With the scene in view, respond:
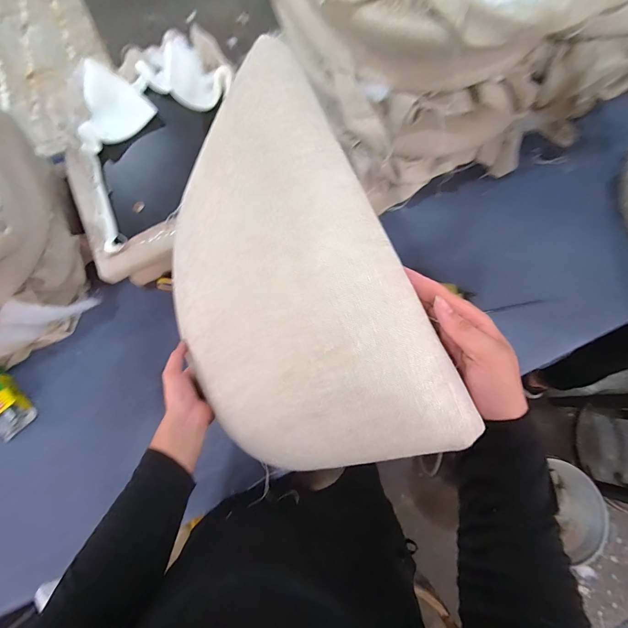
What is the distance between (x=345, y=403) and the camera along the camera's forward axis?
1.025 feet

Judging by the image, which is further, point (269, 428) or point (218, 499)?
point (218, 499)

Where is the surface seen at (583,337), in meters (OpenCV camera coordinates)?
(0.605, 0.053, 0.741)

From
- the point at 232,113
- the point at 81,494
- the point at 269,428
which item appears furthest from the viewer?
the point at 81,494

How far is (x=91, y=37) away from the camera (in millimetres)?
1980

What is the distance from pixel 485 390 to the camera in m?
0.283

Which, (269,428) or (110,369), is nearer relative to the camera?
(269,428)

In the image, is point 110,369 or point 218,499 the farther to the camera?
point 110,369

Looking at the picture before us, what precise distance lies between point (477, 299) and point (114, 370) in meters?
0.887

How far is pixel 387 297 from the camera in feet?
0.939

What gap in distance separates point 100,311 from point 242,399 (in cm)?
50.1

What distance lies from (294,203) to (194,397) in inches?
14.28

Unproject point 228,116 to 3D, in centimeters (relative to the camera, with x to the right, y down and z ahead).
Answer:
(-9.8, -22.6, 37.8)

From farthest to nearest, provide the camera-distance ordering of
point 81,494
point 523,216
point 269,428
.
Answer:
point 523,216, point 81,494, point 269,428

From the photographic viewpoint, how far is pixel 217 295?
463mm

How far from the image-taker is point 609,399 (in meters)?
1.212

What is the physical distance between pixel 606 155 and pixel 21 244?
1.324 m

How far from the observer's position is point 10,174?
2.086 feet

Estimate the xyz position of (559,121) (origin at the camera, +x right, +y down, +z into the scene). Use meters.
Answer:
(0.648, -0.510, 0.871)

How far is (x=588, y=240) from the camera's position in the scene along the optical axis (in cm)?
77.4

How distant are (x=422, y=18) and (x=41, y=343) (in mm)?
944

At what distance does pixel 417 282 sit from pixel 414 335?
0.061 metres

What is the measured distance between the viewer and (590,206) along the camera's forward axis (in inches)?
31.68
